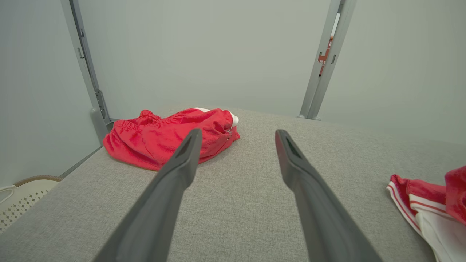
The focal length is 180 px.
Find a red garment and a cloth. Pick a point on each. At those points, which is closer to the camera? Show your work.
Red garment: pixel (143, 140), depth ≈ 28.1 cm
Cloth: pixel (429, 203), depth ≈ 21.6 cm
Depths: 21.6 < 28.1
Answer: cloth
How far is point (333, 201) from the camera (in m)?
0.06
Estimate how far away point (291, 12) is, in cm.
60.9
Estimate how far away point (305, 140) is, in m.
0.36
